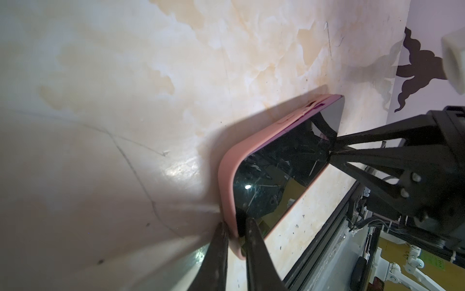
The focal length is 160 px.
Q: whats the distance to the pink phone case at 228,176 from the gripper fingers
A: about 3.7 cm
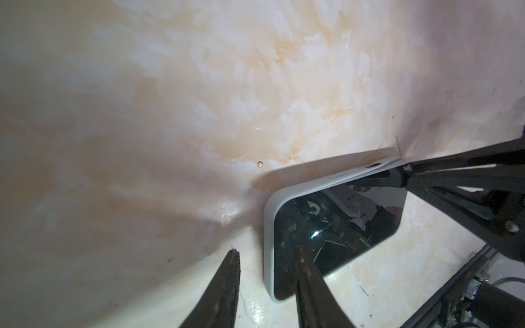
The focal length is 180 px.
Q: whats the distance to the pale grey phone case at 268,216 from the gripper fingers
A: about 2.2 cm
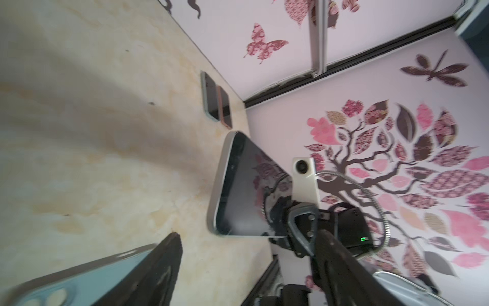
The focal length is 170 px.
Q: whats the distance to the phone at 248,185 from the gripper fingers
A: about 4.7 cm
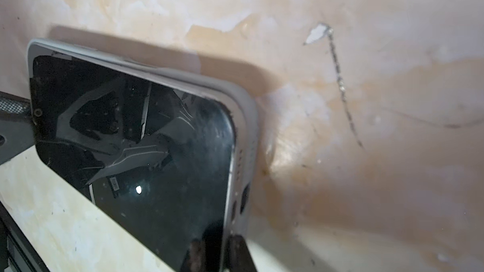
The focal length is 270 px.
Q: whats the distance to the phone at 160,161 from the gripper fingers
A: about 3.6 cm
